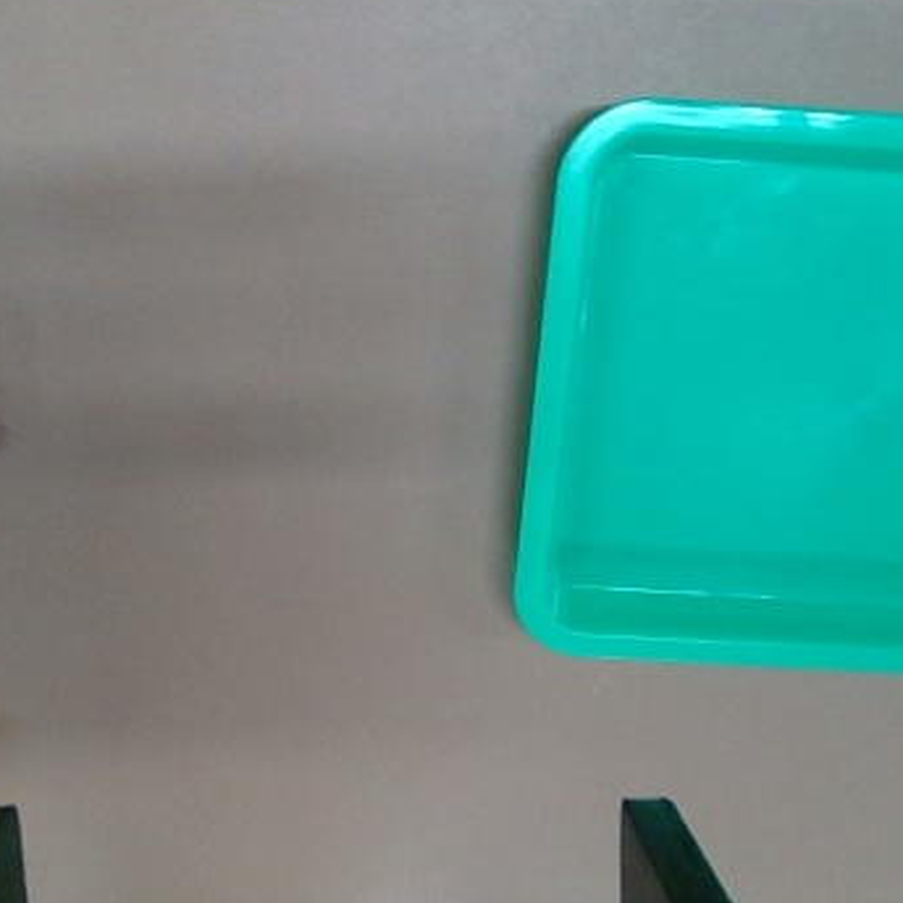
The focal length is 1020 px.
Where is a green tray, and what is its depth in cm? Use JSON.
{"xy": [883, 379], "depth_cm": 48.6}
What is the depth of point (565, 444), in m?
0.474
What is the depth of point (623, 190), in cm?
45.6
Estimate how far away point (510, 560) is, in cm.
51.7
